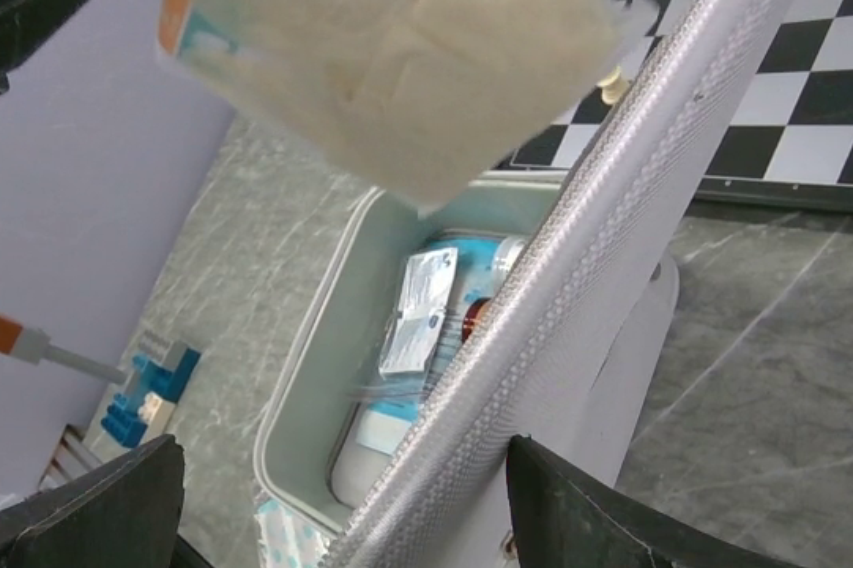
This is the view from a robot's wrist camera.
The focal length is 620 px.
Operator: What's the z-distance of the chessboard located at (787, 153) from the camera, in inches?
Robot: 13.8
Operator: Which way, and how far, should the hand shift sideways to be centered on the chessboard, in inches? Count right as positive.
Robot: 9.6
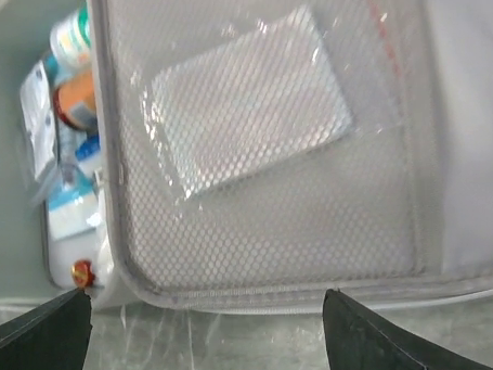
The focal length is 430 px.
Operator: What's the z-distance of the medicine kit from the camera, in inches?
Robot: 8.0
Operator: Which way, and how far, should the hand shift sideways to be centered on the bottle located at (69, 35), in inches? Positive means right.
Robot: -4.6
